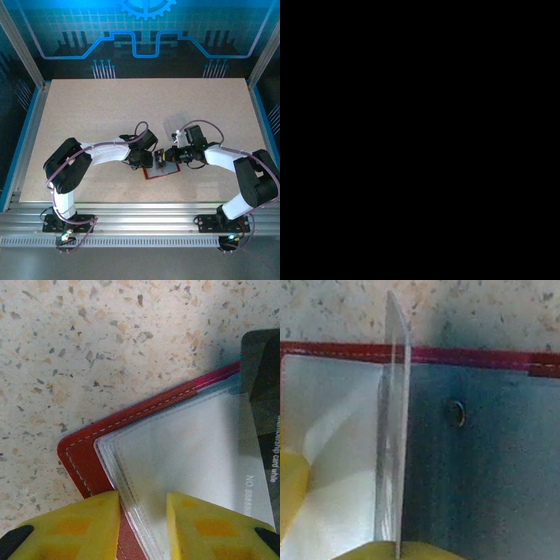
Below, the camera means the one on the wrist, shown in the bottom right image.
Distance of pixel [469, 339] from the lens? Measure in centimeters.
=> About 13.1 centimeters
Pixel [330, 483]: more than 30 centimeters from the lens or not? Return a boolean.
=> False
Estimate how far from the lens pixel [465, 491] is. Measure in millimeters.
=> About 131 millimeters
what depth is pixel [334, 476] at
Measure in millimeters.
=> About 153 millimeters
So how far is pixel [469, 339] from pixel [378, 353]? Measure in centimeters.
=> About 2.9 centimeters
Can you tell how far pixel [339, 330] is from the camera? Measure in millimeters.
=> About 161 millimeters
